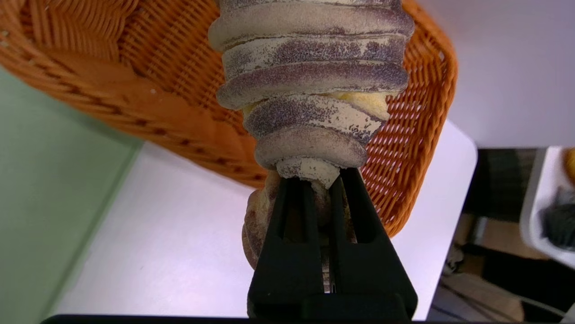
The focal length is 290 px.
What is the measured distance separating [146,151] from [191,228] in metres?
0.07

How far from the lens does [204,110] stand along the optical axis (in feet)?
0.78

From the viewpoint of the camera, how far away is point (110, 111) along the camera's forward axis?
0.15 meters

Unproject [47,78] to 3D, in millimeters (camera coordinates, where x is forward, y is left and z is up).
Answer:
(140, 118, 41)

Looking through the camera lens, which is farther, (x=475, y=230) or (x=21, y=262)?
(x=475, y=230)

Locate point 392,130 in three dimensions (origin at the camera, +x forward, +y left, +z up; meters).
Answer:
(0.281, -0.099, 0.032)

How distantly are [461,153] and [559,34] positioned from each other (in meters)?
0.21

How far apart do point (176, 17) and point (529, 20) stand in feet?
0.91

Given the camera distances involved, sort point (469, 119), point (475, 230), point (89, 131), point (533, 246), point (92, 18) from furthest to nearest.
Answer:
point (475, 230)
point (533, 246)
point (469, 119)
point (89, 131)
point (92, 18)

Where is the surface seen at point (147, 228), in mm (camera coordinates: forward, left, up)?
(238, 117, -53)

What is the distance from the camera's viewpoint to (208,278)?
26.1cm

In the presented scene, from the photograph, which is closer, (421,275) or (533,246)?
(421,275)

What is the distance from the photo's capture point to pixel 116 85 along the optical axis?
167 mm

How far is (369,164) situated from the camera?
280 millimetres

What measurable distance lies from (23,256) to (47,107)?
105mm

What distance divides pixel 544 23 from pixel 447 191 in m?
0.23

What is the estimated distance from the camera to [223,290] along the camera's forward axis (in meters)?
0.27

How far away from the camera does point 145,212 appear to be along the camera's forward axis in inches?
9.33

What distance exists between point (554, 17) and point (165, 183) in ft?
1.09

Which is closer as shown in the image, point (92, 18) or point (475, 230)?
point (92, 18)

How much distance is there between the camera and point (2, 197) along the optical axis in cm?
19.6

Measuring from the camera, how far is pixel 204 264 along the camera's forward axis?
0.26m

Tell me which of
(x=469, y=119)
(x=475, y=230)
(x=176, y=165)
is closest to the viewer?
(x=176, y=165)
